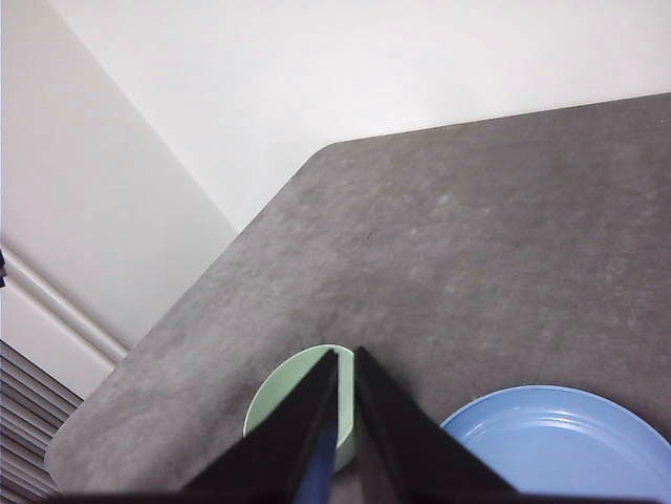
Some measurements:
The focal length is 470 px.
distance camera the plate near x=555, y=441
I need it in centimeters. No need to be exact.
Close to 37 cm.
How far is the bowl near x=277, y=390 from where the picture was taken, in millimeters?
Roughly 536 mm.
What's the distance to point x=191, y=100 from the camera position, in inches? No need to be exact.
Looks like 47 in.
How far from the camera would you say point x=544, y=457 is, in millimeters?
369 mm, roughly.
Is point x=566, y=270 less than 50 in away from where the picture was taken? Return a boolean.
True
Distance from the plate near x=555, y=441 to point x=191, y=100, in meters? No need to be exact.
It comes to 1.12 m.
